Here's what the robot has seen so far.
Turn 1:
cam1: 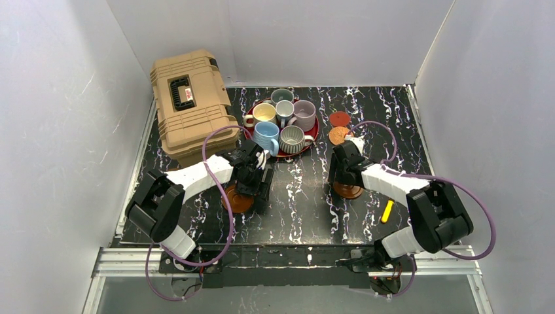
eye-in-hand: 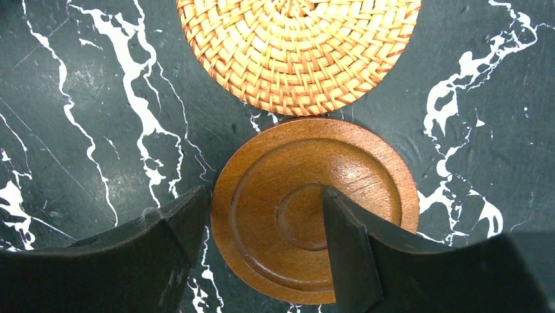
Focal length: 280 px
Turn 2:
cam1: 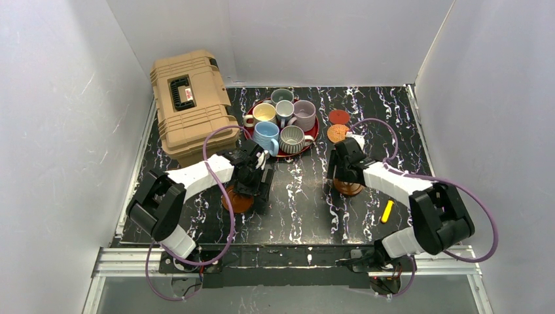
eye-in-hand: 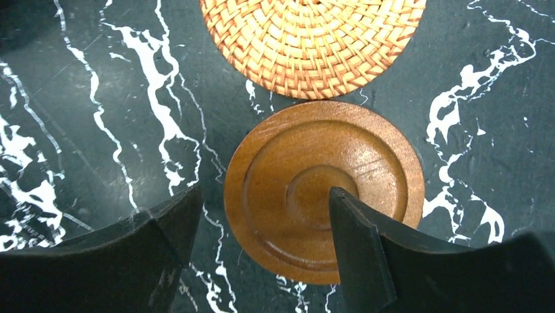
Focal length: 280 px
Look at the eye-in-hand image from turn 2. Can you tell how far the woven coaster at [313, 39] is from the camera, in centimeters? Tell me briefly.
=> Its depth is about 13.8 centimetres.
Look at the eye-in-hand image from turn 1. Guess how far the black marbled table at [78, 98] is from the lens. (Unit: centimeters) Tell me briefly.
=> Roughly 14.5 centimetres from the viewpoint.
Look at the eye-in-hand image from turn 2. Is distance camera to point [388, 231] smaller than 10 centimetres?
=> yes
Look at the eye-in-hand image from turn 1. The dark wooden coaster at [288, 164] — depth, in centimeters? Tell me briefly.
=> About 14.5 centimetres from the camera.
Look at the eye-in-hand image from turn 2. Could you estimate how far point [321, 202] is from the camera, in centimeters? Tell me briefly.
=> Maybe 16.1 centimetres.
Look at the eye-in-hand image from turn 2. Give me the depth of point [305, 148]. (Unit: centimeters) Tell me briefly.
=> Estimated at 15.1 centimetres.
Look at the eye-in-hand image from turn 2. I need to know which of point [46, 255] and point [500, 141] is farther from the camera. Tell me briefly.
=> It would be point [500, 141].
